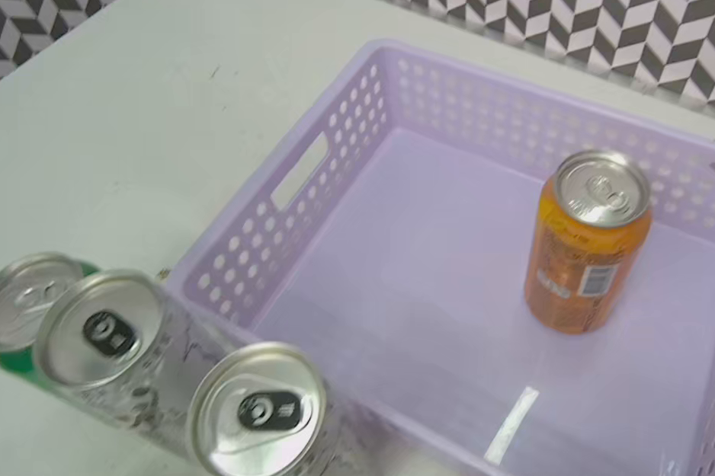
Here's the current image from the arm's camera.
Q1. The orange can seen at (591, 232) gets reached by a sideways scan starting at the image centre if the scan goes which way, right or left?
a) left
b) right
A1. b)

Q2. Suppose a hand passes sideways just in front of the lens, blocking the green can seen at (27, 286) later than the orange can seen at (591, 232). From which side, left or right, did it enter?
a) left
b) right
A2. b)

